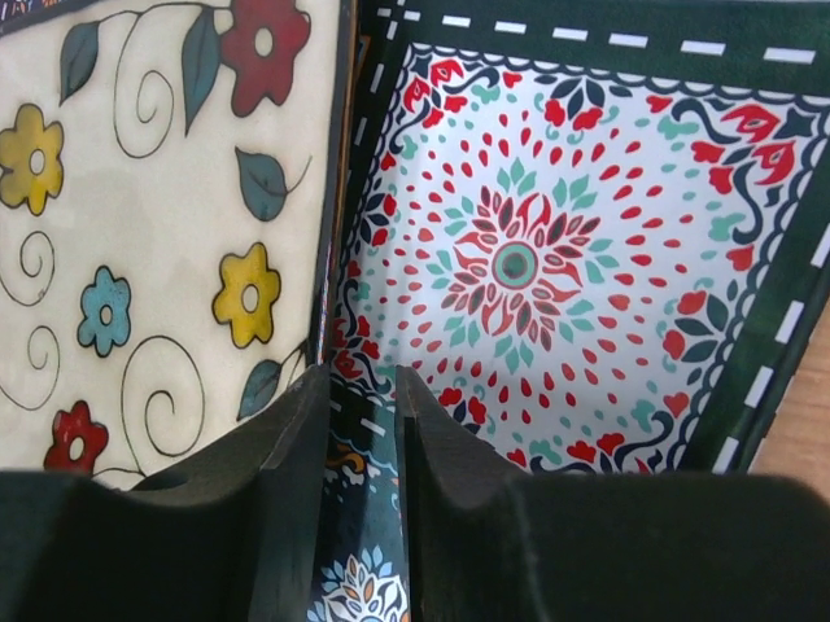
How far must the jaws travel forward to reach the level of the square flowered plate @ column 157, row 197? [inches] Number only.
3.2
L/R offset to the square flowered plate @ column 157, row 197 from the tips? [inches] Number only. Positive means right.
-3.1
